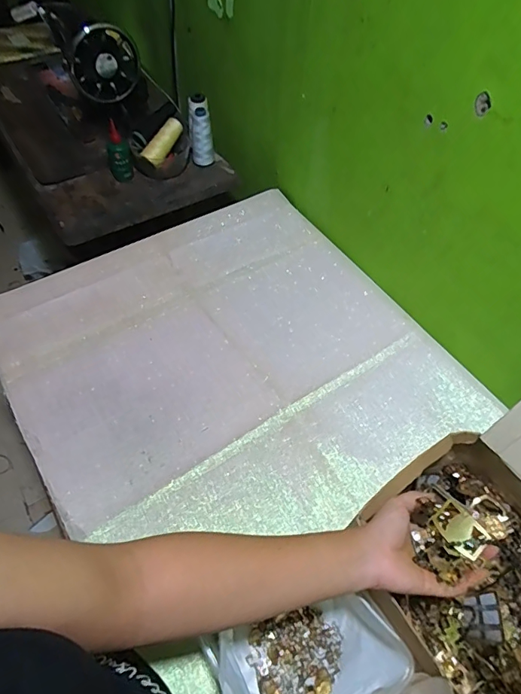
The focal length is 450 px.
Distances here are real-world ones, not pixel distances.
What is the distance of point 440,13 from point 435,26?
0.013m

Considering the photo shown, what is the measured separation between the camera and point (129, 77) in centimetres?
93.2

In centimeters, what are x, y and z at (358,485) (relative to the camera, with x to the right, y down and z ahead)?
(13.0, 18.2, 59.4)

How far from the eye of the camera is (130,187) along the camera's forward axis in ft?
3.092

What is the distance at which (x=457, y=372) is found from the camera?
2.313 ft

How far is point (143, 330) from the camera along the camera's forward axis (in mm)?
736

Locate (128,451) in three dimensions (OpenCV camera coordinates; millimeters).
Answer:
(-179, 141, 609)

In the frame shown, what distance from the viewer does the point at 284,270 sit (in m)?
0.808

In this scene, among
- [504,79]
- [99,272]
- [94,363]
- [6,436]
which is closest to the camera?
[504,79]

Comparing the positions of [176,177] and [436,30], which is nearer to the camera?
[436,30]

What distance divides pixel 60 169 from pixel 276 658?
43.73 inches

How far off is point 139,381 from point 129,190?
473 mm

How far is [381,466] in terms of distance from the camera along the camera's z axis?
60.9cm

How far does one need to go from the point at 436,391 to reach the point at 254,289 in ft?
1.116

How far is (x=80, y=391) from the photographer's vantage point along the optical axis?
65.8 centimetres

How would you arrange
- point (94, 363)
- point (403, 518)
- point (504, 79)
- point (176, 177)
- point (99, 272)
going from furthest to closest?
point (176, 177) → point (99, 272) → point (94, 363) → point (504, 79) → point (403, 518)

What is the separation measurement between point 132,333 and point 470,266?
20.22 inches

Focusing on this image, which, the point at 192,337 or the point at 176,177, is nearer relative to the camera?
the point at 192,337

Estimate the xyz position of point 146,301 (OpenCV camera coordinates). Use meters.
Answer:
(-0.193, -0.077, 0.761)

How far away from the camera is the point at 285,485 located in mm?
591

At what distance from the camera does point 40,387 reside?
66.1 cm

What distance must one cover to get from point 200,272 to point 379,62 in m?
0.416

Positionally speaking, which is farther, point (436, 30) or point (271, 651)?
point (436, 30)
